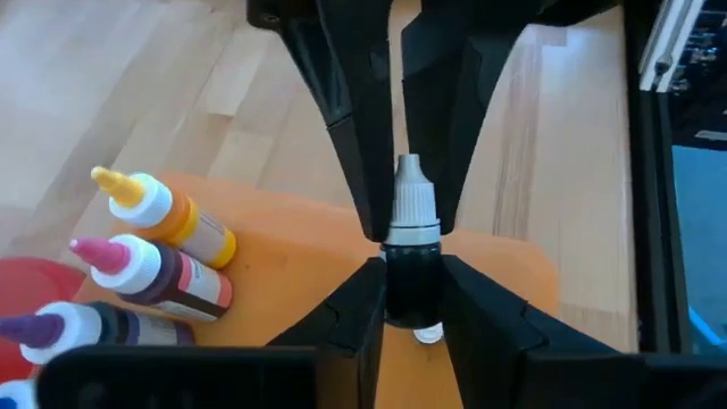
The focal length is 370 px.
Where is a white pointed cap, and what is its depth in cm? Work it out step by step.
Location: (415, 222)
Edges: (412, 155), (412, 244)
Size in the image = 244 - 155 = 89 px
True size ≈ 2.6 cm
Distance = focal length * true size / size in the image = 370 * 2.6 / 89 = 10.8 cm
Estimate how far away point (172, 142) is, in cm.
33.0
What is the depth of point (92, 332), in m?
0.17
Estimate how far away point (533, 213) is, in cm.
27.1
